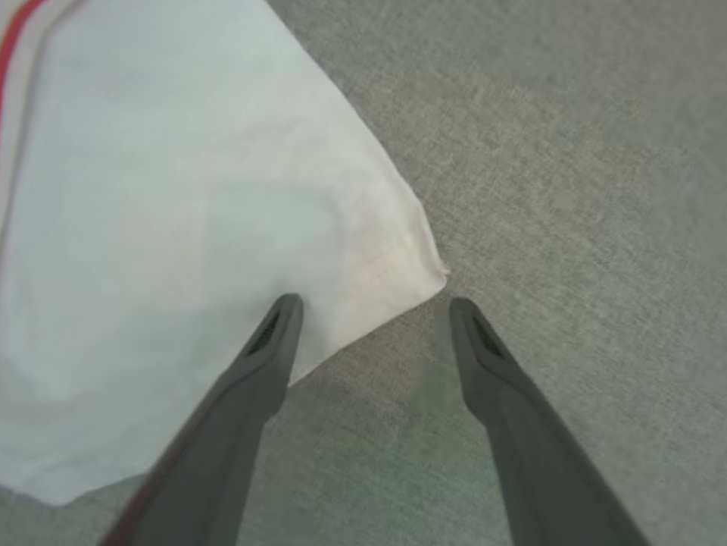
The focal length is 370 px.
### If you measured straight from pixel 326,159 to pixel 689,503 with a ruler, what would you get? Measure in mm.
170 mm

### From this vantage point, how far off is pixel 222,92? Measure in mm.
97 mm

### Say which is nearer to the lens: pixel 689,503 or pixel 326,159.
Pixel 326,159

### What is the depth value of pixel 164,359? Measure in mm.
100 mm

